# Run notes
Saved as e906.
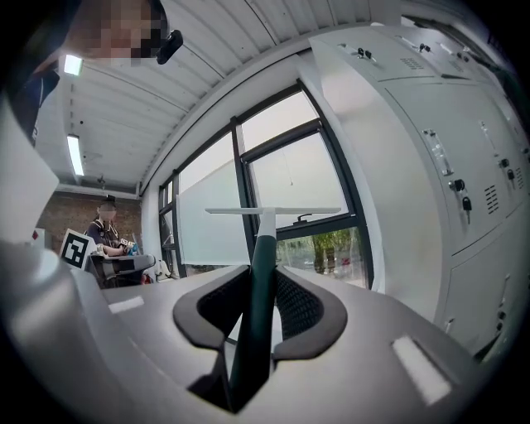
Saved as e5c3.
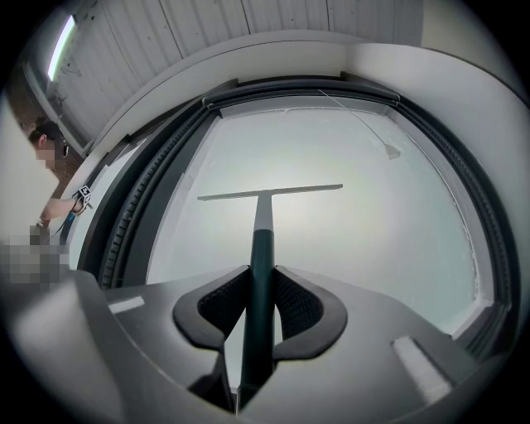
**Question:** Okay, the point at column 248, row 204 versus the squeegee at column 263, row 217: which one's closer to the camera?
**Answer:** The squeegee at column 263, row 217 is in front.

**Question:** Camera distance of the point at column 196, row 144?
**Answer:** Maybe 0.33m.

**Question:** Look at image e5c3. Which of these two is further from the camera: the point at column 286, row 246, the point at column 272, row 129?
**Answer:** The point at column 272, row 129 is deeper.

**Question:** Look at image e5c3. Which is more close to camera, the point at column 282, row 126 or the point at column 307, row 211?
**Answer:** The point at column 307, row 211.

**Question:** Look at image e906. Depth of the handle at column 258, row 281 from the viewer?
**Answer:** About 0.09m.

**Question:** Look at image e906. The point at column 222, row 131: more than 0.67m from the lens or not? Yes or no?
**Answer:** yes

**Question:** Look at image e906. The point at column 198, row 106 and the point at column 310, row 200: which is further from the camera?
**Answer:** The point at column 198, row 106 lies farther out.

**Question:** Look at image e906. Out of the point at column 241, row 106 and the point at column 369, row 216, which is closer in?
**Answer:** The point at column 369, row 216 is in front.

